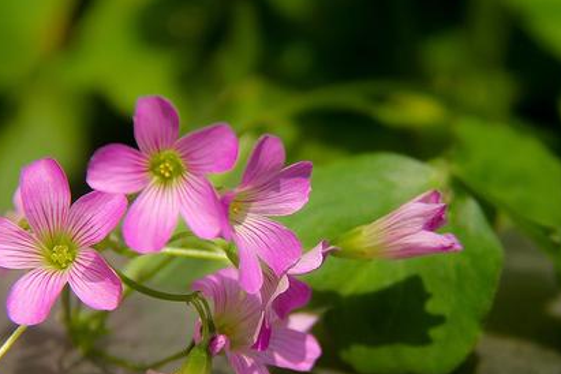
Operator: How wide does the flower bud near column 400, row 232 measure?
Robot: Around 0.6 centimetres
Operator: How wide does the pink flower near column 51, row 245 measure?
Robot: Around 1.7 centimetres
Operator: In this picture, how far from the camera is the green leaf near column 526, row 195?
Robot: Around 20.3 centimetres
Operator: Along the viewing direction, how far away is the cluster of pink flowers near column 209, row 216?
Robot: Around 16.3 centimetres
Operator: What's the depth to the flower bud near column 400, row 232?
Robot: Around 17.5 centimetres
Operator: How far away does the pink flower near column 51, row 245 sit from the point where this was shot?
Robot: Around 17.1 centimetres
